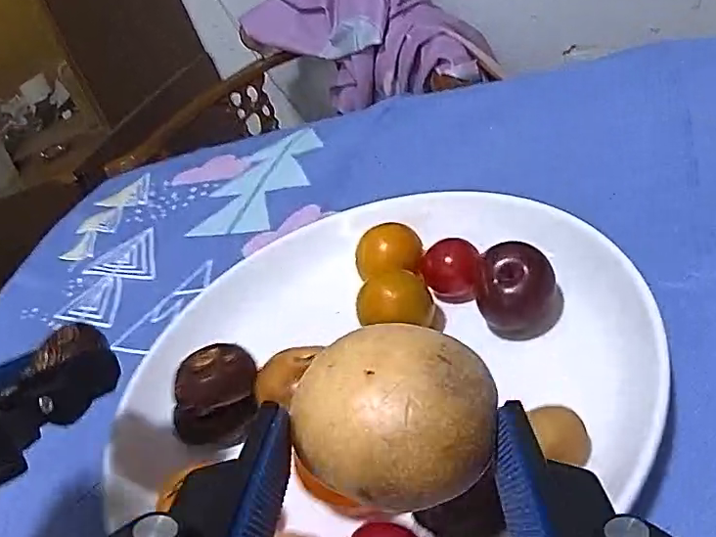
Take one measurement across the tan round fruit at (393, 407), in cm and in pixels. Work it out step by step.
Real size ≈ 3.9 cm
Endpoints: (384, 511), (401, 324)
Size in pixels = √((401 − 384)² + (511 − 324)²) = 188 px
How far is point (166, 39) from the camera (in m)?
1.282
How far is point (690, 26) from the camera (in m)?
1.097
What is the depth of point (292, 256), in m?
0.349
